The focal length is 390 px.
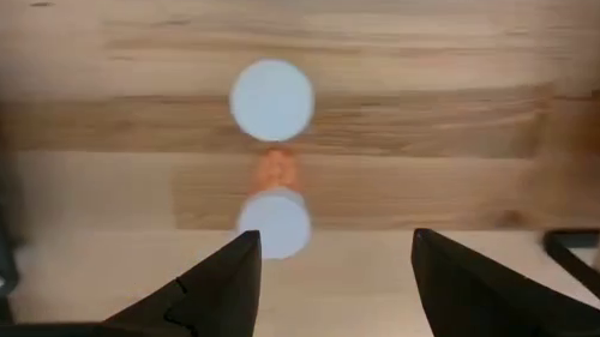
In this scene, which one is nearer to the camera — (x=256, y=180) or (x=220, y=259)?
(x=220, y=259)

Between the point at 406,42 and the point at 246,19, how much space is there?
2.91 inches

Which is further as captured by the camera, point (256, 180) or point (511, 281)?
point (256, 180)

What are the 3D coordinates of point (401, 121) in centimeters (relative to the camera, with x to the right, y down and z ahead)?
(5.1, -2.3, 19.5)

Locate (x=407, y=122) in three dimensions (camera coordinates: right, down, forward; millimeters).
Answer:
(54, -23, 195)

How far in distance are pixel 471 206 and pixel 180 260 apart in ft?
0.543

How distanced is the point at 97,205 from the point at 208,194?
0.059 m

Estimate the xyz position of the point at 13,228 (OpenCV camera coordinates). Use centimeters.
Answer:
(-15.4, 3.2, 20.6)

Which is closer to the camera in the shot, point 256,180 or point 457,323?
point 457,323

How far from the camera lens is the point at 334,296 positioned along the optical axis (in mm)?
230

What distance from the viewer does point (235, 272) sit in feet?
0.255

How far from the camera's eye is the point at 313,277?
22.6 centimetres

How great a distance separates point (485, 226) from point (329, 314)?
105mm

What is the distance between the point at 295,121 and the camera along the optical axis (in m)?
0.128

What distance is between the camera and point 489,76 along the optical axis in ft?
0.619

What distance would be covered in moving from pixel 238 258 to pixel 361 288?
0.531ft

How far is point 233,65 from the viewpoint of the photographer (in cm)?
18.2

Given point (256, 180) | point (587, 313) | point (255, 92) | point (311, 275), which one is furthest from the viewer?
point (311, 275)

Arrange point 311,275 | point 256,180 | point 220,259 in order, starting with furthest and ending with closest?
1. point 311,275
2. point 256,180
3. point 220,259

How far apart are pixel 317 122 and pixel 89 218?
0.434 feet

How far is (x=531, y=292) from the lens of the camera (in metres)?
0.067

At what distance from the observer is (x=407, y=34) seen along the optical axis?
0.591 ft

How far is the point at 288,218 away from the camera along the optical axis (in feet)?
0.465
